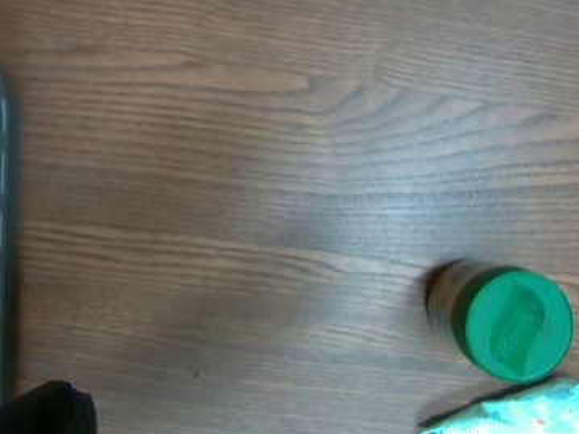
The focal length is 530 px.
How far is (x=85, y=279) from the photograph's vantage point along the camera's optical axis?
375 mm

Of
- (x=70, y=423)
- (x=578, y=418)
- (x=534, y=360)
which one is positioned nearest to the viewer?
(x=70, y=423)

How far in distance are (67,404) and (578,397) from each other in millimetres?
363

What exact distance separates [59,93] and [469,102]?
0.286 metres

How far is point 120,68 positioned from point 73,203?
0.098 meters

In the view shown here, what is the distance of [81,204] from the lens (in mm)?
375

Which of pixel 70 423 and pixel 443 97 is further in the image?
pixel 443 97

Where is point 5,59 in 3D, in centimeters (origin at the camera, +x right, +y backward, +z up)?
(-19.0, -37.5, 10.7)

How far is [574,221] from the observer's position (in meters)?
0.373

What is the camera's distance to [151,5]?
37.5cm

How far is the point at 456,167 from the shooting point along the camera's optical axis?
1.225 feet

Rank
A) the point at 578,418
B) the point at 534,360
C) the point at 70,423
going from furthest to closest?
the point at 578,418 → the point at 534,360 → the point at 70,423

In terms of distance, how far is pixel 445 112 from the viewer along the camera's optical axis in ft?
1.225

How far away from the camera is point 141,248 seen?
375 mm

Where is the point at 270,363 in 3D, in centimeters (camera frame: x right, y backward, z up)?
(-1.3, -37.5, -10.4)

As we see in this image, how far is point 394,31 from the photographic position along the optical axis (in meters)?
0.374

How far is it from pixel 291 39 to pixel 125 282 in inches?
8.07

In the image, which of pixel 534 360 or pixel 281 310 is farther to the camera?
pixel 281 310

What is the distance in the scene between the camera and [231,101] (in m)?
0.374

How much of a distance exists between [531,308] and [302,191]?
16.9 cm

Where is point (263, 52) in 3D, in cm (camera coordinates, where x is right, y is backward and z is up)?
(-1.7, -37.4, 11.5)

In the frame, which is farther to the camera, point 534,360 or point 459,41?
point 459,41

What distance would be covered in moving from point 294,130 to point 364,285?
12.1 cm
